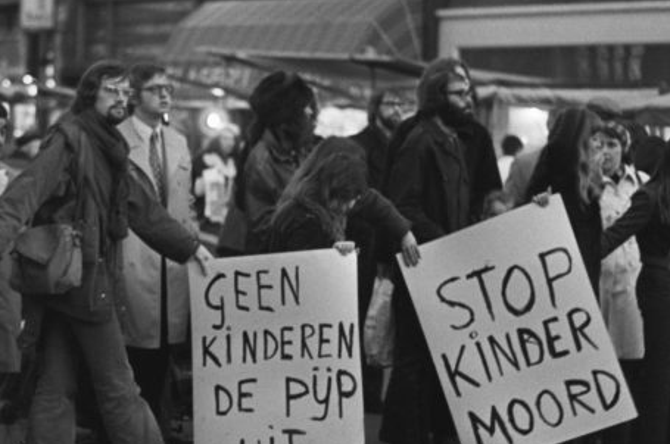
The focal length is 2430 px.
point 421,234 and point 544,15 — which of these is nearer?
point 421,234

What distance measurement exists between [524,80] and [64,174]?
19.4m

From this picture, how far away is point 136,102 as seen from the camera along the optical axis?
1085 centimetres

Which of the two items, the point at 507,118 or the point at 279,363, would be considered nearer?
the point at 279,363

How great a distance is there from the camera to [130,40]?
40311 mm

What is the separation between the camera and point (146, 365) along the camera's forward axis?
1151 centimetres

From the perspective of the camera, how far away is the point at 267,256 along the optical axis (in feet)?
34.1

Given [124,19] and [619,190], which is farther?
[124,19]

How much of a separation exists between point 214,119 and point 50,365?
75.8ft

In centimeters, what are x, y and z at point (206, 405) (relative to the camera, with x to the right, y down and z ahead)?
(-55, 79, 1039)

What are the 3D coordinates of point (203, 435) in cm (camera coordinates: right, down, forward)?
(-56, 91, 1034)

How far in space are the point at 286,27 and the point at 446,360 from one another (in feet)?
82.7

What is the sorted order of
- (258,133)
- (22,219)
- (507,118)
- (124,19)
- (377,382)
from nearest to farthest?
(22,219) → (258,133) → (377,382) → (507,118) → (124,19)

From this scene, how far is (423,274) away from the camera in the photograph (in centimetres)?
1110

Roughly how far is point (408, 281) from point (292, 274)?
2.83 ft

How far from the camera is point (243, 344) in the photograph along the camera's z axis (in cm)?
1042

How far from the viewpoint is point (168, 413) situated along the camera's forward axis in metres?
12.0

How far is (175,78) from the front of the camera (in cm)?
2901

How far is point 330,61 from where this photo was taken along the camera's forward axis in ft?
87.4

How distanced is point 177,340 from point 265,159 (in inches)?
37.4

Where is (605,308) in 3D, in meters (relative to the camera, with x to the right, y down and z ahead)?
(1.33, 0.42, 12.05)

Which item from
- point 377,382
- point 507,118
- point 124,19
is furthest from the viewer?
point 124,19

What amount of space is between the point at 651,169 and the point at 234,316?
12.7 feet
